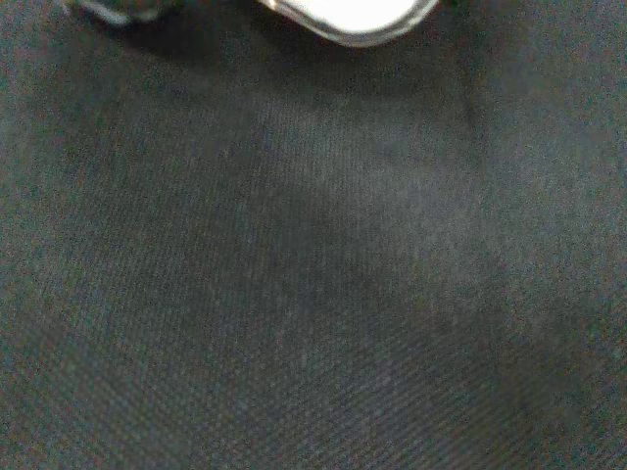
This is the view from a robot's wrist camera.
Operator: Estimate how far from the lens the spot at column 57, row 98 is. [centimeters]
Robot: 10 centimeters.
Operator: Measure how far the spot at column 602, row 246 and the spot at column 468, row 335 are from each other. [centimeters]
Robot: 3 centimeters.
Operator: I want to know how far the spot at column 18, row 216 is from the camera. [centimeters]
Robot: 9 centimeters.
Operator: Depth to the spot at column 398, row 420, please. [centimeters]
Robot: 8 centimeters.
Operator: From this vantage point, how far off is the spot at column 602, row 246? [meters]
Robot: 0.10 meters.
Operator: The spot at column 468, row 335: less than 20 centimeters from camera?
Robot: Yes.
